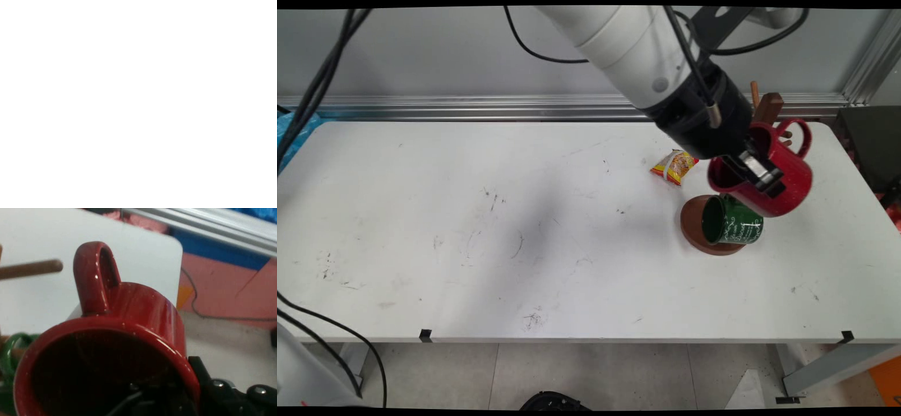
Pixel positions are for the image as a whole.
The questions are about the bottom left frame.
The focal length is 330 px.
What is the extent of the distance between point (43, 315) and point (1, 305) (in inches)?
2.58

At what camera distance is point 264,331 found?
53.08 inches

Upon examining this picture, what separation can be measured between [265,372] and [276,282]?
0.35 metres

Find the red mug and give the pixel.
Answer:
[135, 326]

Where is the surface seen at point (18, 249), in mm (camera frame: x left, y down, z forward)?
(213, -112, 585)

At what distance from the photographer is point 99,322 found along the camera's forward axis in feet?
0.43

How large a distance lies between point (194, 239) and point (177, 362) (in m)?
0.89

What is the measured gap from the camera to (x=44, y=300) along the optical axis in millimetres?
547

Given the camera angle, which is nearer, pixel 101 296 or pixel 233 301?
pixel 101 296

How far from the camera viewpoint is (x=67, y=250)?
609 millimetres

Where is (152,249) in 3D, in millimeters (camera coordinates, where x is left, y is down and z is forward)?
(-29, -126, 661)

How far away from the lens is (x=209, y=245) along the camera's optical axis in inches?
39.24

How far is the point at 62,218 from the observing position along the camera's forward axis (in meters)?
0.65

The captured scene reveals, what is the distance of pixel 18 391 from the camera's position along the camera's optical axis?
152mm

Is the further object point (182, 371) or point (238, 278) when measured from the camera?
point (238, 278)

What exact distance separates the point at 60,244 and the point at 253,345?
94.2 cm

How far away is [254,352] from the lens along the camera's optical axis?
4.204 feet

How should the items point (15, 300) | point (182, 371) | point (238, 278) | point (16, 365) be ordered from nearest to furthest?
point (182, 371) < point (16, 365) < point (15, 300) < point (238, 278)
